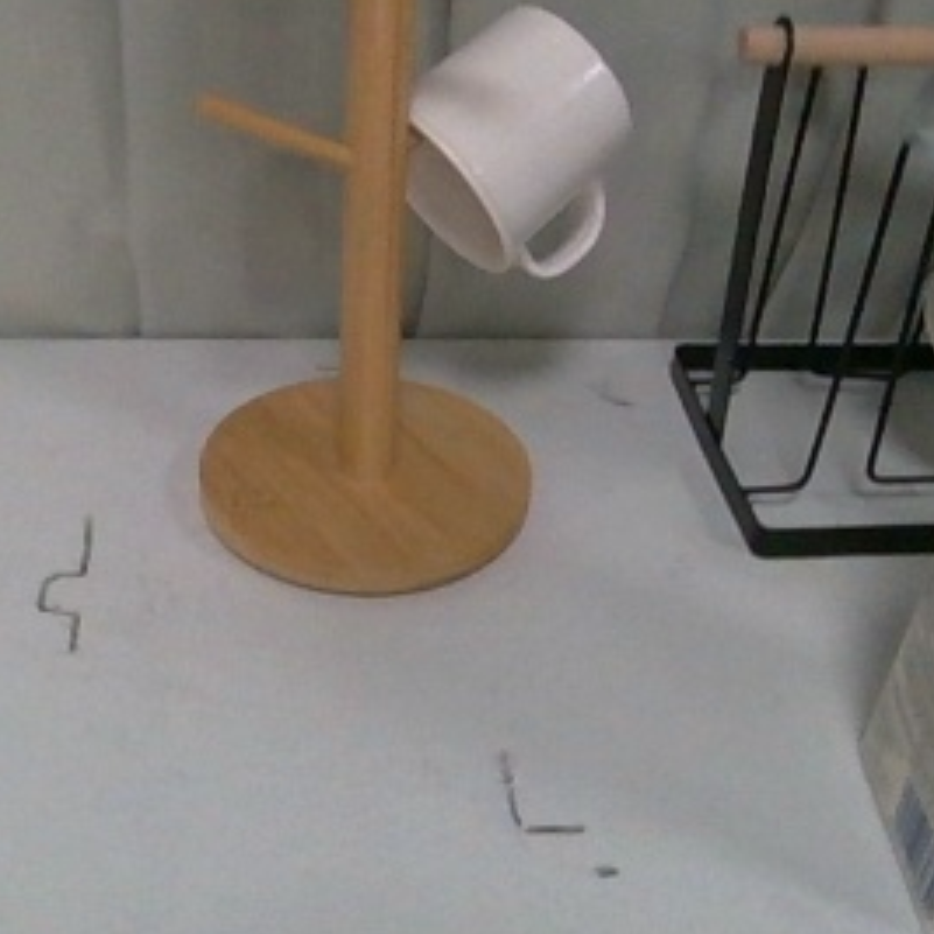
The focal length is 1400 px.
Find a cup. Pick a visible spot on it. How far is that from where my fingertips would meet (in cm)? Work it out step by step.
Where the fingertips would meet: at (455, 640), depth: about 10.2 cm
Cup: at (522, 117), depth: about 46.4 cm
Forward = object depth - fingertip depth = 46.4 - 10.2 = 36.2 cm
Right of the fingertips: about 5.4 cm
Down from the fingertips: about -9.7 cm
Distance = sqrt(forward^2 + right^2 + down^2) = sqrt(36.2^2 + 5.4^2 + (-9.7)^2) = 37.9 cm
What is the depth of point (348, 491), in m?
0.518
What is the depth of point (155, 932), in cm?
37.2
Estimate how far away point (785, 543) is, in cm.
50.8
